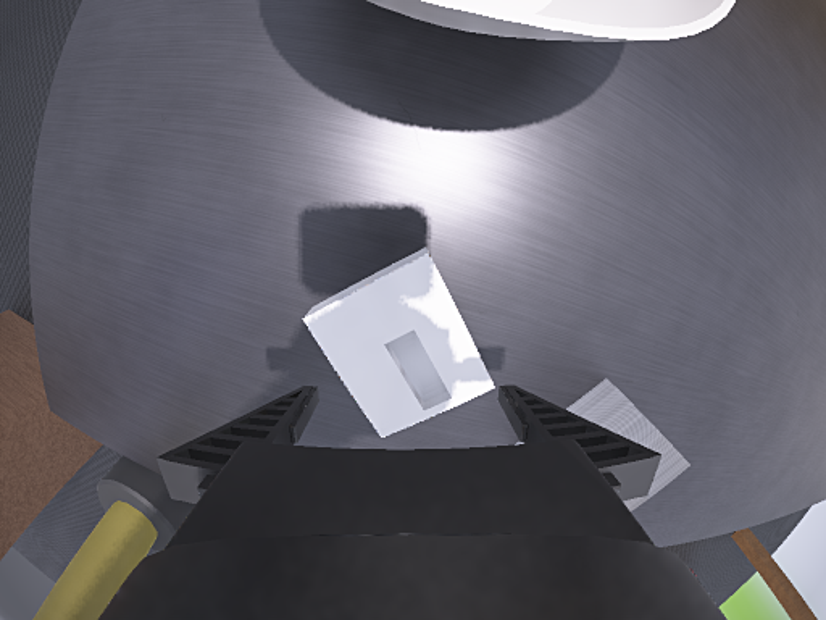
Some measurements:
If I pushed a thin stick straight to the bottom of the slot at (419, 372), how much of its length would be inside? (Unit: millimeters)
8 millimeters
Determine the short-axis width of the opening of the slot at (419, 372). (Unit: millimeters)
15 millimeters
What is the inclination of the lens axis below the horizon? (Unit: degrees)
73°
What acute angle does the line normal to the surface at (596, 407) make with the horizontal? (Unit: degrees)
0°
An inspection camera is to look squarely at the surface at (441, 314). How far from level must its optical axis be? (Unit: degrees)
90°
